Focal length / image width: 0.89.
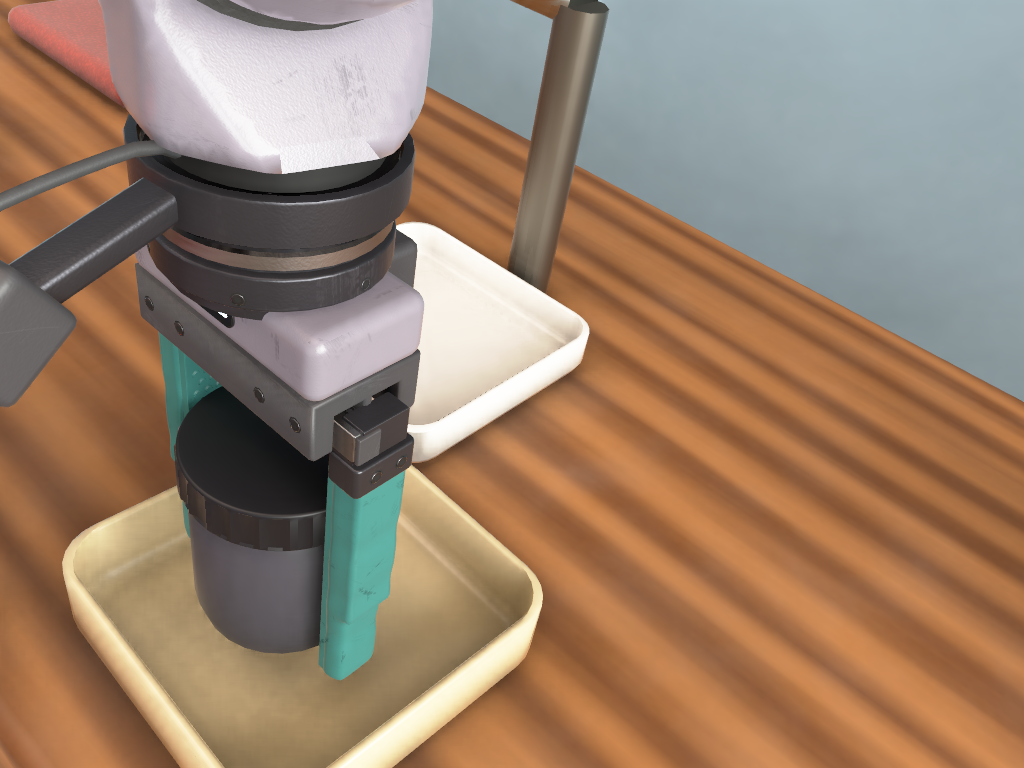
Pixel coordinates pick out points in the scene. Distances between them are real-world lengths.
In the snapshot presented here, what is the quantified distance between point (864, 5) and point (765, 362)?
0.76m

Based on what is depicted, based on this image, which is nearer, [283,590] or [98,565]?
[283,590]

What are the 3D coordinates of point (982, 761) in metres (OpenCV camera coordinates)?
(0.193, 0.155, 0.376)

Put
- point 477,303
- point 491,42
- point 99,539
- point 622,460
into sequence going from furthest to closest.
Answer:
point 491,42 > point 477,303 > point 622,460 > point 99,539

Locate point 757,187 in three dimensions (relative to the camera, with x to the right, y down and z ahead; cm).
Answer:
(35.2, -28.2, 131.6)

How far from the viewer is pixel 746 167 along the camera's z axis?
1315 millimetres

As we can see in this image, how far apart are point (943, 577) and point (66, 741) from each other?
0.39 meters

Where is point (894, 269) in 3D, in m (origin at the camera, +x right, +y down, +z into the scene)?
(0.513, -0.154, 1.232)

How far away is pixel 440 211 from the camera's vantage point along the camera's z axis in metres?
0.65

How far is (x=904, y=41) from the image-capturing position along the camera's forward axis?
3.645ft

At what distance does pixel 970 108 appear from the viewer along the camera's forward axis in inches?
43.01

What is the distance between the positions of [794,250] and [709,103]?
24.3cm

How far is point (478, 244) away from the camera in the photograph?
0.62 meters

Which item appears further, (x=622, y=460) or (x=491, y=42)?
(x=491, y=42)

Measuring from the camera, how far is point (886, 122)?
116.3 cm

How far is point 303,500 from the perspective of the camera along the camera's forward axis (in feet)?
0.91

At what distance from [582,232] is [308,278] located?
45.9 cm

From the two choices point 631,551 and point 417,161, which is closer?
point 631,551

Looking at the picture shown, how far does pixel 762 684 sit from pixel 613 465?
0.440ft

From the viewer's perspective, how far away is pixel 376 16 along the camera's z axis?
207mm

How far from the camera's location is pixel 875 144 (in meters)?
1.18

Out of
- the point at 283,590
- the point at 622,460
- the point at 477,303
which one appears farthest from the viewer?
the point at 477,303

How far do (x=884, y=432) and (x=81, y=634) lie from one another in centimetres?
43.0
